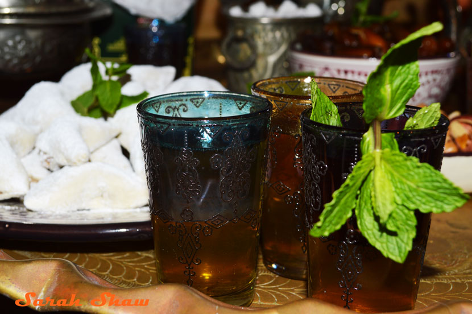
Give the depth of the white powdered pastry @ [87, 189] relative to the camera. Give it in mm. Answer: 457 millimetres
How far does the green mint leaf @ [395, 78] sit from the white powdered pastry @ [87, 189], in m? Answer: 0.204 metres
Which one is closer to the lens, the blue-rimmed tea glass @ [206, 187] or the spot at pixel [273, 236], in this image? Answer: the blue-rimmed tea glass @ [206, 187]
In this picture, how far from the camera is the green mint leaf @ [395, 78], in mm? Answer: 320 millimetres
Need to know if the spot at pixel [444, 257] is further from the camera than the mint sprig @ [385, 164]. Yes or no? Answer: yes
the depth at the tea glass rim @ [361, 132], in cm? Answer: 32.9 centimetres
